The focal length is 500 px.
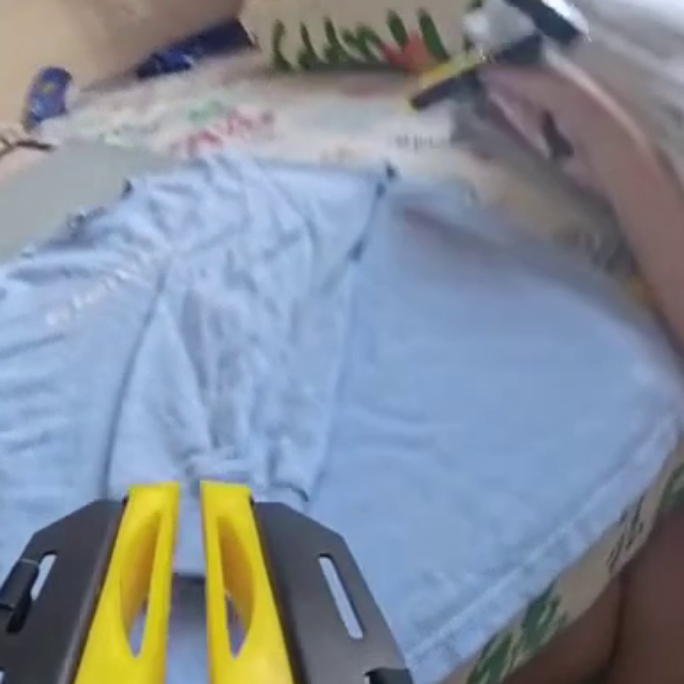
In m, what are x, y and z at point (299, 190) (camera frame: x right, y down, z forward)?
(-0.046, -0.193, 0.636)

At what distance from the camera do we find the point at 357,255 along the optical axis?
0.503 meters

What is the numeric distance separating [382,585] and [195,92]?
59.11 inches

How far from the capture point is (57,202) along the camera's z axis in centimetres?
86.5

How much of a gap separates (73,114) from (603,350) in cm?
196.6

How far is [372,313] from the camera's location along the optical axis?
0.429 meters

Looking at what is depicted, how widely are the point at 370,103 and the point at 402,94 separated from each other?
0.084 meters

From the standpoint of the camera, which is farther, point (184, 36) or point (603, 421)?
point (184, 36)

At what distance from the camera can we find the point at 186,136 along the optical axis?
0.987 metres

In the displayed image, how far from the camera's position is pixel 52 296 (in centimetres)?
53.2

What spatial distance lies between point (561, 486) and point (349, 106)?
873 mm

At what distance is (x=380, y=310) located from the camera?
1.419 feet

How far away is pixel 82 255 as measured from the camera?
1.955 ft

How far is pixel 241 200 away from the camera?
2.087ft

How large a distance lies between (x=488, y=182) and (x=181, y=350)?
0.443 metres

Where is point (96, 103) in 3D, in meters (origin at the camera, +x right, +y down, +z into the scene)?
(-0.857, -0.979, 1.707)

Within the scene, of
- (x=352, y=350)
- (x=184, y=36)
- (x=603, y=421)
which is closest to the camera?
(x=603, y=421)

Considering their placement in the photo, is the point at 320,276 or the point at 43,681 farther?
the point at 320,276

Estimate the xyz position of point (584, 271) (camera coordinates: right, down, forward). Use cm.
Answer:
(23.3, -7.6, 47.1)

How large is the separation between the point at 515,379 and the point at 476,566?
0.151 m

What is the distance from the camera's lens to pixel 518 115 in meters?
0.642

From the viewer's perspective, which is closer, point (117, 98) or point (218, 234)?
point (218, 234)

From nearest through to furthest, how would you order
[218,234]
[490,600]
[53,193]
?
[490,600] → [218,234] → [53,193]
